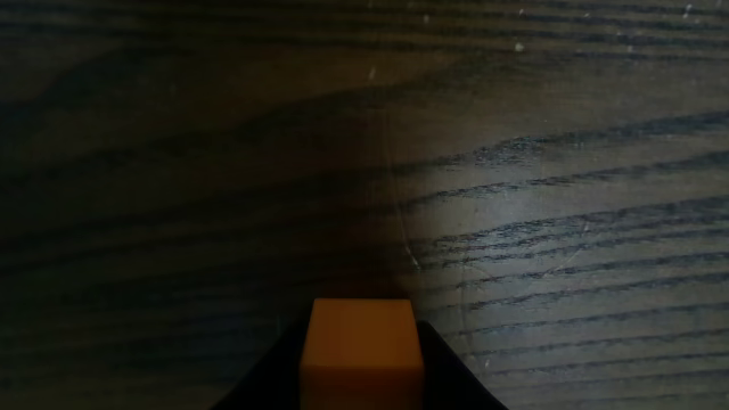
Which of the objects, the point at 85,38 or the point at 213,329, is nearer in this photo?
the point at 85,38

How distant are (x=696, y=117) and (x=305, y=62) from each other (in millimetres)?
92

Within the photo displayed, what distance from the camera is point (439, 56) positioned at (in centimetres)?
8.1

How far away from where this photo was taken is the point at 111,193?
8.8 centimetres

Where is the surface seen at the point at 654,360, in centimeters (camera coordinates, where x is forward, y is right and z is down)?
(10.5, 8.5, 4.4)

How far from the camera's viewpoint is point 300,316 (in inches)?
3.88

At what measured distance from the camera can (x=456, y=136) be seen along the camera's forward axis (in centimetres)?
8.6

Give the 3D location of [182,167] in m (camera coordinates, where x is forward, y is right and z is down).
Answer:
(0.087, -0.041, -0.009)

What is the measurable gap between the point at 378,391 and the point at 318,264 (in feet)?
0.110

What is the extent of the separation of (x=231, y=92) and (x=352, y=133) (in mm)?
29

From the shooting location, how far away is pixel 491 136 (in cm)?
8.6

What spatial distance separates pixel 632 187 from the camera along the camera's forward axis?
3.56 inches

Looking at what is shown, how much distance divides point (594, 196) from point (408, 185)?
4.6 centimetres

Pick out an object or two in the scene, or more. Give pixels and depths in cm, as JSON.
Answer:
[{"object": "orange cube", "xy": [361, 343], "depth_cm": 7.9}]

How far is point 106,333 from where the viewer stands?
0.325 ft

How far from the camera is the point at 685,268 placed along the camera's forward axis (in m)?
0.097
